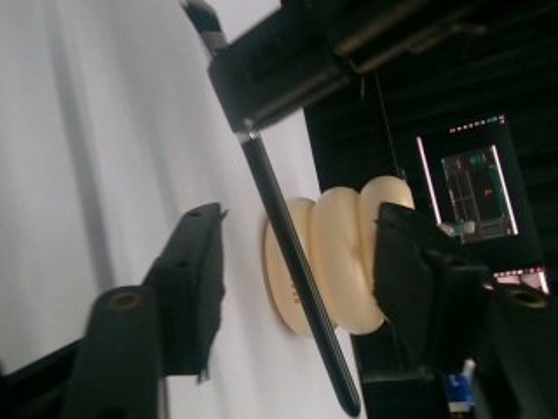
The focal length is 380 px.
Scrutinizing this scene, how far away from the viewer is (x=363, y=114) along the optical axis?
81.83 inches

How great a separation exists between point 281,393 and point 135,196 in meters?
0.165

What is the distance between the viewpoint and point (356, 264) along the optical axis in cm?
22.5

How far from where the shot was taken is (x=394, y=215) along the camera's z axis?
9.4 centimetres

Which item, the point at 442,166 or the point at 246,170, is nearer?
the point at 246,170

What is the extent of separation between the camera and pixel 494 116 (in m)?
1.620

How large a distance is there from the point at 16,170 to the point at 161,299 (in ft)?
0.224

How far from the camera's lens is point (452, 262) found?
0.234 ft

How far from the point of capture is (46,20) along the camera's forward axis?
0.123 metres

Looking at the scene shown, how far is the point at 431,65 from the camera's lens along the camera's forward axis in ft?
6.628

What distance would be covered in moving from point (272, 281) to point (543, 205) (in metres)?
2.120

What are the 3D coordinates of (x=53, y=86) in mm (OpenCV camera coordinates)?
(-74, -40, 121)

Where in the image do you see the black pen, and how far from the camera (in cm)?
[299,269], 13.2 cm

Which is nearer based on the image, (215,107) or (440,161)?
(215,107)

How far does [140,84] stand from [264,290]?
0.146 m

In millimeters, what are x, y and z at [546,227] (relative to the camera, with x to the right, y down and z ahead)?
(1321, 91, 1906)

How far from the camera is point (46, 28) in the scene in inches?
4.80

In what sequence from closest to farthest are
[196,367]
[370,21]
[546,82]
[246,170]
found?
[196,367] → [370,21] → [246,170] → [546,82]
